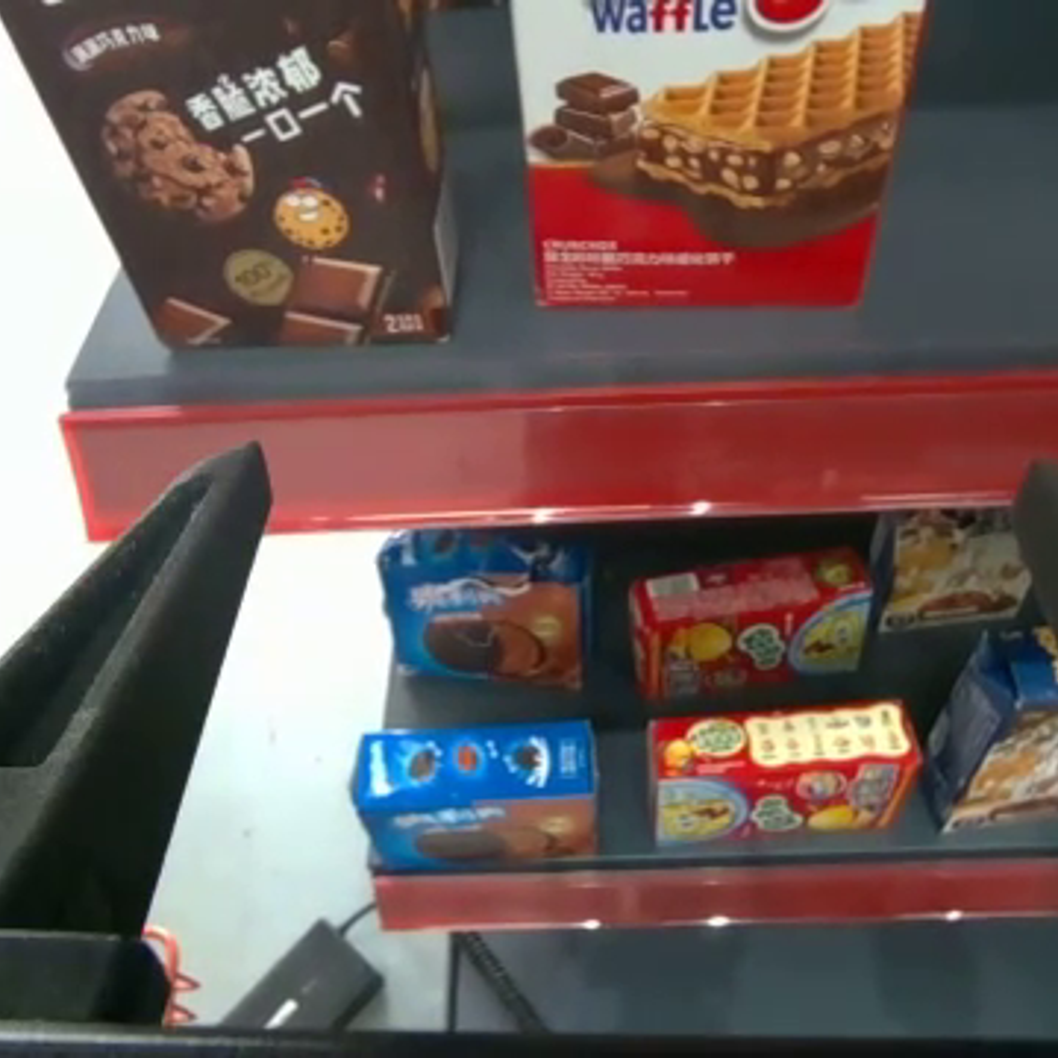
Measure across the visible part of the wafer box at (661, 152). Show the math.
Physical size ≈ 8.8 cm
Edges: (527, 152), (891, 152)
Size in the image = 891 − 527 = 364 px
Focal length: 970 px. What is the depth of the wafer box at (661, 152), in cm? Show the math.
Depth = focal length × physical size ÷ size in the image = 970 × 8.8 ÷ 364 = 23.5 cm
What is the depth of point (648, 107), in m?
0.23
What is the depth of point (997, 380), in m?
0.26
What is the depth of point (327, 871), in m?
1.00
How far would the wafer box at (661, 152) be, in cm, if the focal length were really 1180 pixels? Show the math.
Depth = focal length × physical size ÷ size in the image = 1180 × 8.8 ÷ 364 = 28.5 cm
